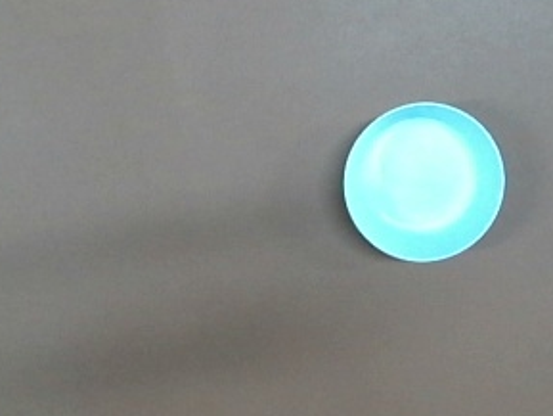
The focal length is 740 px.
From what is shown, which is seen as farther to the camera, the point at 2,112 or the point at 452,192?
the point at 2,112

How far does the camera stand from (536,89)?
568 millimetres

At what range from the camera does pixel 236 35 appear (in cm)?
58.8

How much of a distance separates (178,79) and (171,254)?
142 mm

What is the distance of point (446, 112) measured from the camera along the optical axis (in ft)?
1.807

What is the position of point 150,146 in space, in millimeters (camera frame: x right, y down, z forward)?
(-102, -49, 608)

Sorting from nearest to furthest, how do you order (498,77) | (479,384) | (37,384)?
(498,77), (479,384), (37,384)

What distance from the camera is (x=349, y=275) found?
1.988ft

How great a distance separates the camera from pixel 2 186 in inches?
24.68

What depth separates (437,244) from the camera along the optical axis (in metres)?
0.574

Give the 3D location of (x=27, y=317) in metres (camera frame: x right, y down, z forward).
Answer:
(-0.213, 0.094, 0.642)

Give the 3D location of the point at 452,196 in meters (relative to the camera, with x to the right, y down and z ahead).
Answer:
(0.139, -0.009, 0.580)

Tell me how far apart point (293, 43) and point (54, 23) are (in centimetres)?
19.1

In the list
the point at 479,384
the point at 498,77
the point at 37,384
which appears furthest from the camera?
the point at 37,384

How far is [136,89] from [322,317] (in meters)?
0.239

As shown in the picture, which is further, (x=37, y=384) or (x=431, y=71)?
(x=37, y=384)

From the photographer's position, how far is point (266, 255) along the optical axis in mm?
611

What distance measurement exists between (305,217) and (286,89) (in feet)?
0.340

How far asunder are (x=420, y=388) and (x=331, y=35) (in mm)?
297

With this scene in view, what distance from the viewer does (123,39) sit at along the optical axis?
0.597m

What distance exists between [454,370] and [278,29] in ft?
1.024

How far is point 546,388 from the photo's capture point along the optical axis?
0.601 meters

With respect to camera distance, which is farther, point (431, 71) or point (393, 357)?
point (393, 357)
